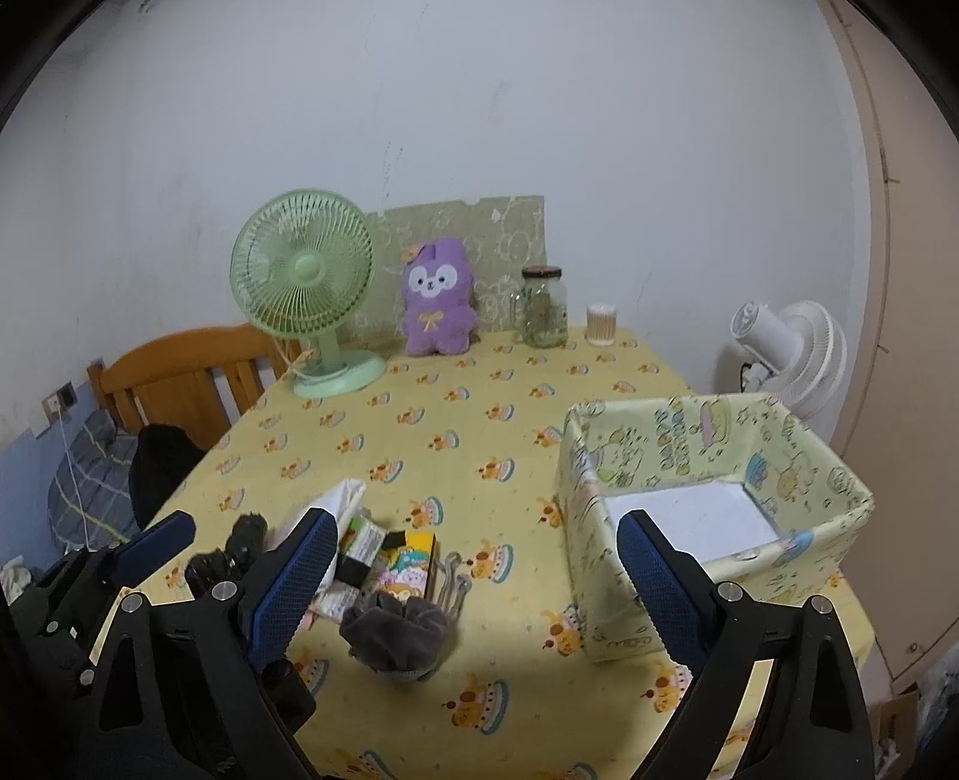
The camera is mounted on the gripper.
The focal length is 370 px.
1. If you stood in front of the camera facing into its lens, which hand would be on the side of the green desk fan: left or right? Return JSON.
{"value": "right"}
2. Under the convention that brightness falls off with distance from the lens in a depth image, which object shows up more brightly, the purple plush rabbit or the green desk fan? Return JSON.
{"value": "the green desk fan"}
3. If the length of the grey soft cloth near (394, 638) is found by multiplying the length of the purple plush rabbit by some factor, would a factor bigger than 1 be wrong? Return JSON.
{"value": "yes"}
